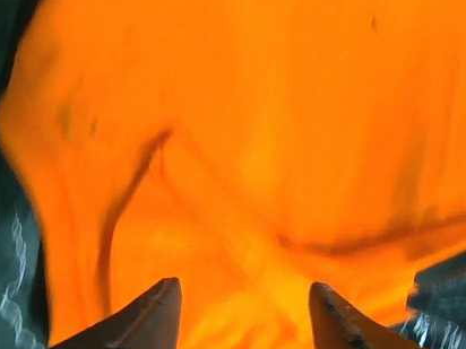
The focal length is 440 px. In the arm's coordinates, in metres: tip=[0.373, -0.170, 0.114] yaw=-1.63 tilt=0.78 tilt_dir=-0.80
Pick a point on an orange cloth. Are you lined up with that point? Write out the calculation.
Orange cloth: pixel (252, 130)
Where the gripper would land if it went straight down: (145, 224)
Error right in the image ≈ 0.066 m
Error up in the image ≈ 0.044 m
Image right, in the arm's axes = (cos(yaw), sin(yaw)) = (cos(-1.63), sin(-1.63)) = (-0.059, -0.998)
Image up, in the arm's axes = (-sin(yaw), cos(yaw)) = (0.998, -0.059)
Move = error right × image right + error up × image up = 0.066 × (-0.059, -0.998) + 0.044 × (0.998, -0.059) = (0.040, -0.068) m
Target = tip + move = (0.373, -0.170) + (0.040, -0.068) = (0.413, -0.238) m
Length of the move = √(0.040² + (-0.068)²) = 0.079 m
Lined up (within 0.02 m)? 0.079 ≥ 0.02, so no
